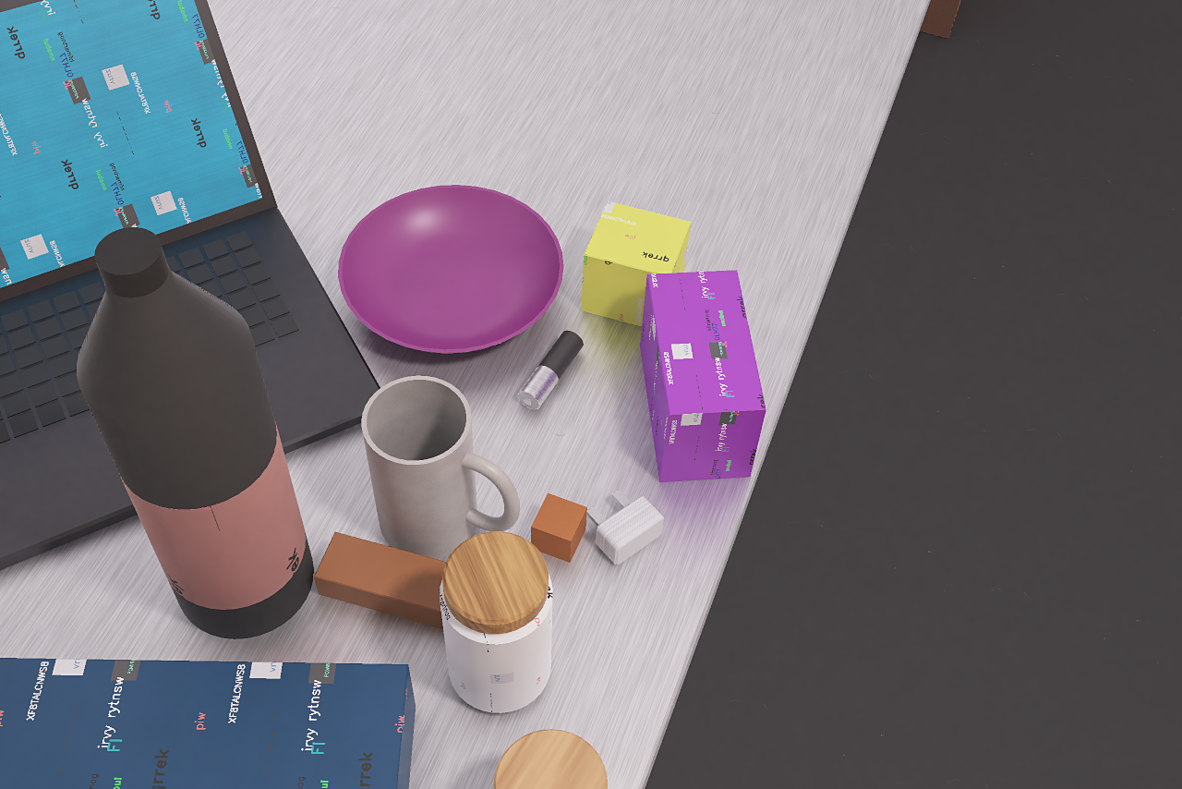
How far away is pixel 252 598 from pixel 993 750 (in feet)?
3.51

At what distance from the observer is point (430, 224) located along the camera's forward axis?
3.414 feet

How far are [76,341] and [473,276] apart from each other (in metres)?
0.29

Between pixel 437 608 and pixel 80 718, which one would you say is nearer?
pixel 80 718

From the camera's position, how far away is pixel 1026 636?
1667 millimetres

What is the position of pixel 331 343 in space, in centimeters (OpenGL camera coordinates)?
(-18.8, 3.7, -96.8)

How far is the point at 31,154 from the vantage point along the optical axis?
3.146 ft

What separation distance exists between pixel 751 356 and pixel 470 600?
27.1 cm

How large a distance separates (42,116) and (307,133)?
22.4 centimetres

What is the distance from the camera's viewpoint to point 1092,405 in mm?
1887

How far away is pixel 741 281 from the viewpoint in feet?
3.39

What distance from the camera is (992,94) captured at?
7.468 feet

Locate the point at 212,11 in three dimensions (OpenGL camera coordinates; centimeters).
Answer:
(-34.2, 34.6, -120.5)

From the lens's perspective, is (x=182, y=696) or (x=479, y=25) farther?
(x=479, y=25)

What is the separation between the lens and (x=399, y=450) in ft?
2.88

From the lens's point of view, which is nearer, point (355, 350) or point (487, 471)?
point (487, 471)

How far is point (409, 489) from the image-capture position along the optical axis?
809mm
